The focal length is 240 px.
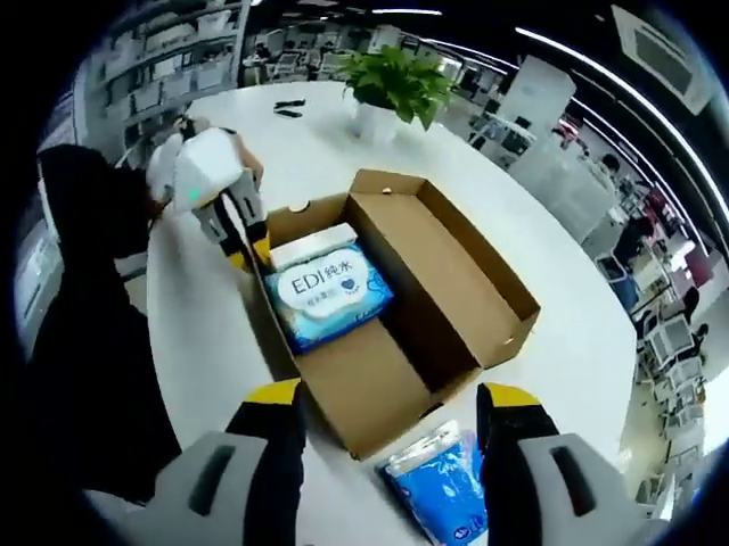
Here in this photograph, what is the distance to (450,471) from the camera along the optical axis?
0.567ft

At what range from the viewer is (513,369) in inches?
13.01

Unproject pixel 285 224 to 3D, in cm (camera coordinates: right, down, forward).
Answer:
(-13.1, -7.3, 30.3)

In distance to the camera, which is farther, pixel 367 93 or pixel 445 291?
pixel 367 93

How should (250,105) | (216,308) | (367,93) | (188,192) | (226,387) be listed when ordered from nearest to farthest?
1. (188,192)
2. (226,387)
3. (216,308)
4. (367,93)
5. (250,105)

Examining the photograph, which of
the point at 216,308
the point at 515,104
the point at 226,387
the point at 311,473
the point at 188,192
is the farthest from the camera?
the point at 515,104

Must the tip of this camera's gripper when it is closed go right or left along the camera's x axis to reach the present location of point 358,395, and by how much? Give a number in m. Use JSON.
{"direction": "left", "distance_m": 0.039}

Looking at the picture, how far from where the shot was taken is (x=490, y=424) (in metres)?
0.07

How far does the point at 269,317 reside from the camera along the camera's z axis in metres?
0.29

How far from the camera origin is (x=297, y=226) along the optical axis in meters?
0.32

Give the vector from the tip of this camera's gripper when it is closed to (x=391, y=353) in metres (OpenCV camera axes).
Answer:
(0.001, 0.043, 0.175)

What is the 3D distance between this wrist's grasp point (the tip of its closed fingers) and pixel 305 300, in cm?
15.6

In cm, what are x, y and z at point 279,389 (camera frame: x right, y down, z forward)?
(-4.4, 4.9, 8.9)

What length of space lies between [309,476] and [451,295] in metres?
0.28

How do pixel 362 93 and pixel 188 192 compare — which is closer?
pixel 188 192

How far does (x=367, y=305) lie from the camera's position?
28.0 centimetres

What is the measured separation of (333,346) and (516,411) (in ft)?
0.81

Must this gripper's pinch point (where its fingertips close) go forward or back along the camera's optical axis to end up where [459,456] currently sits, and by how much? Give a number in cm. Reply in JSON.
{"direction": "forward", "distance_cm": 5.7}

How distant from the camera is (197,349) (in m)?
0.23

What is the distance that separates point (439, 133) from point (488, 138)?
3.46 m

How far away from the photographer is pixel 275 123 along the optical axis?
64.8 centimetres

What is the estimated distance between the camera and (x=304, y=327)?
0.796 feet

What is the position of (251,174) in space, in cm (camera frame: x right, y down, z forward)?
(-13.8, -11.0, 21.0)

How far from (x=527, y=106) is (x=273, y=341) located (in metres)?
5.73

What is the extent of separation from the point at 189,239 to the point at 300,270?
258mm

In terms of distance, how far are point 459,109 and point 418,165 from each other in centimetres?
523.8
